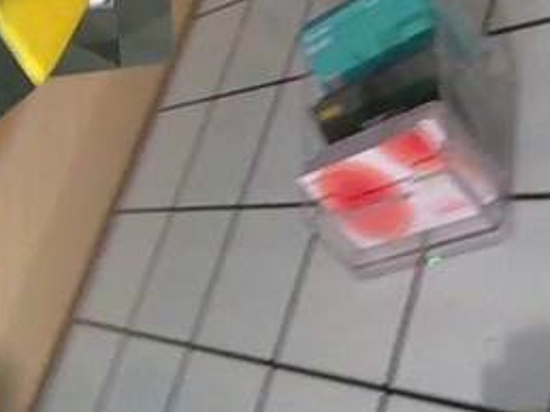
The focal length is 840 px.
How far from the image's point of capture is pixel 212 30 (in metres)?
0.77

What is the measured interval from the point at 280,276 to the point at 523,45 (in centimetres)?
20.3

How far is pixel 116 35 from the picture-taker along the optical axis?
11.73 inches

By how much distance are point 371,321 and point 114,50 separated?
0.689 feet

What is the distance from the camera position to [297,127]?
1.906ft

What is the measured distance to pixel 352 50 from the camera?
1.441 ft

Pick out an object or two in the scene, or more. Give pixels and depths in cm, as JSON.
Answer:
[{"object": "teal card", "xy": [369, 33], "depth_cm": 42.8}, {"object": "red-and-white card", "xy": [391, 186], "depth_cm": 41.3}]

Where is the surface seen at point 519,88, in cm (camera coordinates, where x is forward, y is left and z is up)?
(41.9, -12.5, 6.0)

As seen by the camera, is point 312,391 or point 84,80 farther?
point 84,80

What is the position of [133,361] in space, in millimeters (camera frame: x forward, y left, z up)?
(634, 101, -112)

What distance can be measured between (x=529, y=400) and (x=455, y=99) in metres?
0.14

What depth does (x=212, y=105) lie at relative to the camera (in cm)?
70.7

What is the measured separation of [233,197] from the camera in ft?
2.01

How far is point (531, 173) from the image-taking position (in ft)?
1.28

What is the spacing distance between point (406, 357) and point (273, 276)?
140 millimetres

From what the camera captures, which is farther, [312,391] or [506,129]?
[312,391]

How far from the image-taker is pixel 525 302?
14.33 inches
